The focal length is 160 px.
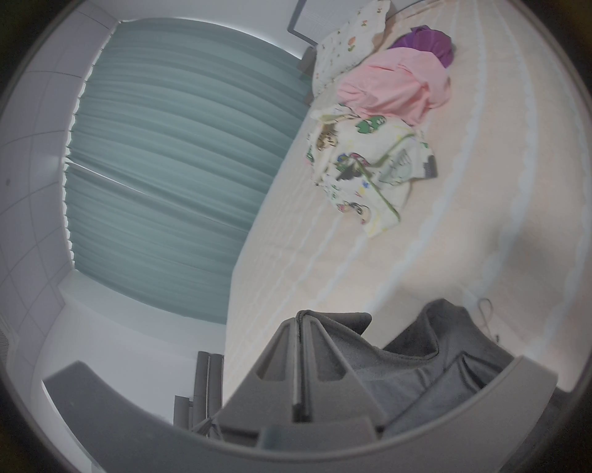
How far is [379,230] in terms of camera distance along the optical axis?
0.645 feet

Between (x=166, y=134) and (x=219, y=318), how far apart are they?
2.400 metres

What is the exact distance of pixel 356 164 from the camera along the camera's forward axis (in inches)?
8.50

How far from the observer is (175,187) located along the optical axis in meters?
1.241

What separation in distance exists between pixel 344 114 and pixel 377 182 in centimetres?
14.1

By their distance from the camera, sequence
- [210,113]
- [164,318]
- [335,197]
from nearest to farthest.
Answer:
[335,197] < [210,113] < [164,318]

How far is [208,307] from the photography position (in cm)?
195.3

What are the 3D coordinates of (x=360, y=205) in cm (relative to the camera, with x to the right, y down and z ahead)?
(9.5, -4.5, 22.2)

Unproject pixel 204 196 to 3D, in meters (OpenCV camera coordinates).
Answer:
(-0.860, -0.384, 1.369)

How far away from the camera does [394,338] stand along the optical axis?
0.129m

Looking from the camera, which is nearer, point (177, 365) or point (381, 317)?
point (381, 317)

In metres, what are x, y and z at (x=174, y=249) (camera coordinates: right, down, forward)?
(-1.335, 0.143, 1.494)

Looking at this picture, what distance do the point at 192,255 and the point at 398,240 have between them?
1.931 m

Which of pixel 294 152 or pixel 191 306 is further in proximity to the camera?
pixel 191 306

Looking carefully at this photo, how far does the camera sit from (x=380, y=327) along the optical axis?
0.152 meters

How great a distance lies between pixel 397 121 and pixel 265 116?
1438 millimetres

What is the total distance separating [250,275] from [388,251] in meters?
0.703

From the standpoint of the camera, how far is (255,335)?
0.457 meters

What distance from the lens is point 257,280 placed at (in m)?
0.628

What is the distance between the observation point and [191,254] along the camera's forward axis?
5.221 ft

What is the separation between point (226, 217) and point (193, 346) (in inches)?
70.12

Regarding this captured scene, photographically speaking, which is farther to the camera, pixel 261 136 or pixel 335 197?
pixel 261 136

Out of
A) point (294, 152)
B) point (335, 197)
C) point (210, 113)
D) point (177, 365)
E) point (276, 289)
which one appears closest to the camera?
point (335, 197)
